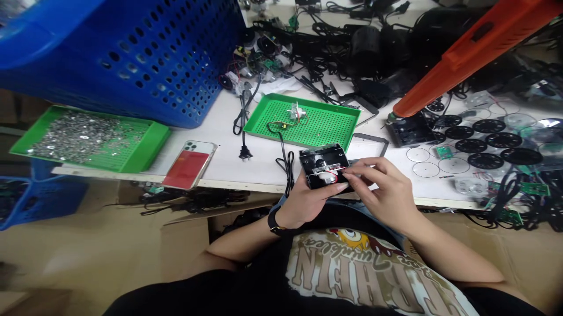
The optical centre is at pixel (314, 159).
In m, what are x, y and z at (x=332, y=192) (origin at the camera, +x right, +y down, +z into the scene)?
(0.027, 0.064, 0.208)

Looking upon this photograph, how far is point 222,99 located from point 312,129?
27.9 cm

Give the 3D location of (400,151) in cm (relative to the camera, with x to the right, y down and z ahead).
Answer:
(20.9, -2.5, 34.5)

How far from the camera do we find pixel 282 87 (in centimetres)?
37.3

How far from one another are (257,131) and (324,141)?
0.553ft

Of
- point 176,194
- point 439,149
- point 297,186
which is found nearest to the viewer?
point 297,186

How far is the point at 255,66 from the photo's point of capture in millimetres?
379

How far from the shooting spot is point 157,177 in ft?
1.081

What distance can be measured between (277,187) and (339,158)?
170mm

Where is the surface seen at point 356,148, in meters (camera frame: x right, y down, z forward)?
(0.103, -0.035, 0.348)

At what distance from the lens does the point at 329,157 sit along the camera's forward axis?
0.246m

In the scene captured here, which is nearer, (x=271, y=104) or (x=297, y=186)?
(x=297, y=186)

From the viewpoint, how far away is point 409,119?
0.343 m

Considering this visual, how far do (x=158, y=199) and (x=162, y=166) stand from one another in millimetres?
457

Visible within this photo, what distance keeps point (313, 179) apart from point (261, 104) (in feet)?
0.956

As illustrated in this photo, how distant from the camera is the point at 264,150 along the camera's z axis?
345 millimetres

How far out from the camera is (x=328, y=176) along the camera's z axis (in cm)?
22.5

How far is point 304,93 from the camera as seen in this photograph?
1.289ft

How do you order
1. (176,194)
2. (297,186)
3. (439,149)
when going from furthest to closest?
(176,194) > (439,149) > (297,186)

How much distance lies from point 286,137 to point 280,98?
144 millimetres

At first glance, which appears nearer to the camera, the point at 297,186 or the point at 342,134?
the point at 297,186

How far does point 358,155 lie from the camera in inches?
13.57

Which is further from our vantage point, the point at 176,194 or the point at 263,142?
the point at 176,194
